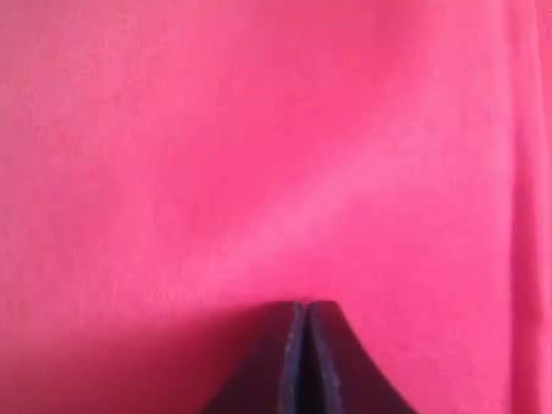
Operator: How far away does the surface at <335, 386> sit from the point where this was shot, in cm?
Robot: That's 8.5 cm.
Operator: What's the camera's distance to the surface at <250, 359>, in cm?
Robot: 9.3 cm from the camera.
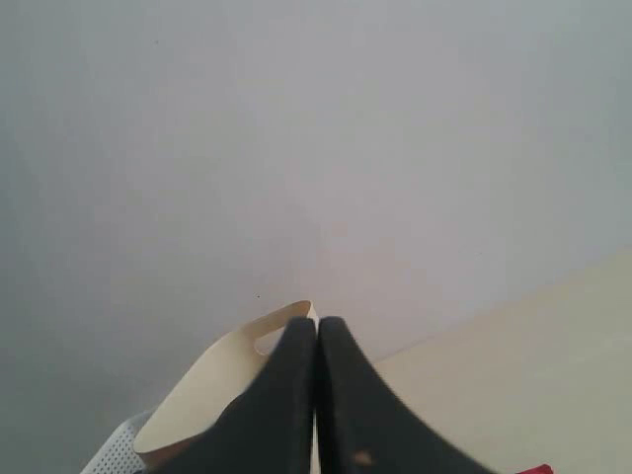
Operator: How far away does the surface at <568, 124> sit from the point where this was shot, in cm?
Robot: That's 58.8 cm.
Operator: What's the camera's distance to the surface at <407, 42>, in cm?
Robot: 58.0 cm from the camera.
